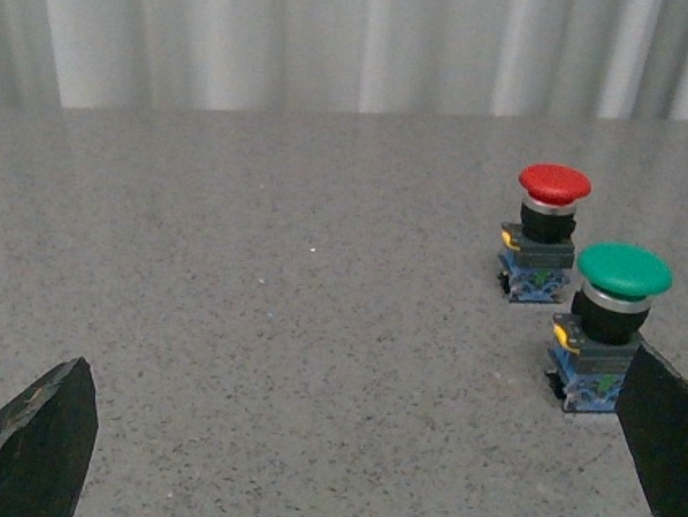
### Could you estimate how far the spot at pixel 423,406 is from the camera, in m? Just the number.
0.311

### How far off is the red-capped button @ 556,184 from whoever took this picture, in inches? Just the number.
14.1

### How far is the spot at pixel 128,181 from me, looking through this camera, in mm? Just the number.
503

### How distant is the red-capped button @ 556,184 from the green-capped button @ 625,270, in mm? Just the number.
88

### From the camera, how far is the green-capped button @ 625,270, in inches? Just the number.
11.2

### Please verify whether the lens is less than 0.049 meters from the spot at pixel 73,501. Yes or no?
No

